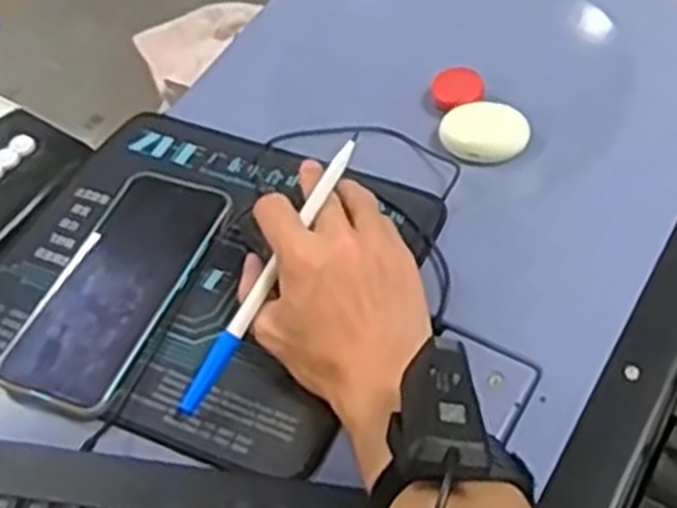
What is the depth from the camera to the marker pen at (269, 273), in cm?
51.6
